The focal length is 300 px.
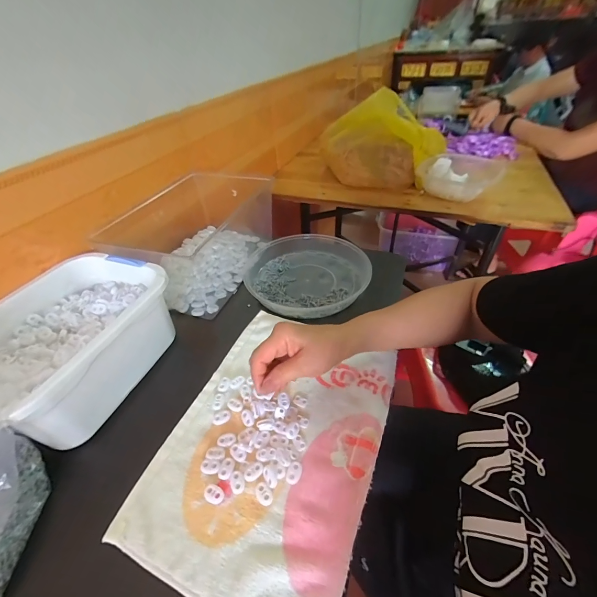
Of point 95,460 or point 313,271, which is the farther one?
point 313,271

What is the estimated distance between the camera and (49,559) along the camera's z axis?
0.322 metres

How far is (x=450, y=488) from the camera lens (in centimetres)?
42.8

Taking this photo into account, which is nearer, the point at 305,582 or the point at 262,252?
the point at 305,582

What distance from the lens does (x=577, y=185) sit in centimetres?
124.3

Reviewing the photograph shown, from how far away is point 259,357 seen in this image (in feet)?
1.084

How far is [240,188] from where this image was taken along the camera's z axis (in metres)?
0.650

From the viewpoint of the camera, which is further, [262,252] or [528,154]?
[528,154]

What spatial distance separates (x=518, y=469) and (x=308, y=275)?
0.430 m

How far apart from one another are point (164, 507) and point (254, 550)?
105 millimetres

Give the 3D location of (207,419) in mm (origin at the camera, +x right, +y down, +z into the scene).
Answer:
(-116, 154, 379)

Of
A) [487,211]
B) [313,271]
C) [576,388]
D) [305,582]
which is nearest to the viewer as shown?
[305,582]

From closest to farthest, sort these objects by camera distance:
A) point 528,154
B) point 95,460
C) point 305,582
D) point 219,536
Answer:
point 305,582, point 219,536, point 95,460, point 528,154

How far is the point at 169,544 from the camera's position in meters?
0.287

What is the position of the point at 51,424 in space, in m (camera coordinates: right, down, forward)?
(-0.269, 0.138, 0.323)

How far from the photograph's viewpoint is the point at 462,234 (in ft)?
3.810

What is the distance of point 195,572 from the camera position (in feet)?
0.891

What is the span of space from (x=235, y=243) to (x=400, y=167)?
22.66 inches

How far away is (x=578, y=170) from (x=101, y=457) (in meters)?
1.717

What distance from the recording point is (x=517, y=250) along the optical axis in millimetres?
1897

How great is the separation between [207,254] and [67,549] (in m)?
0.492

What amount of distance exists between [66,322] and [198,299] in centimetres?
19.3

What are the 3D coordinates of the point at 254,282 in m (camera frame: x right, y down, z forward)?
(-0.086, -0.031, 0.578)
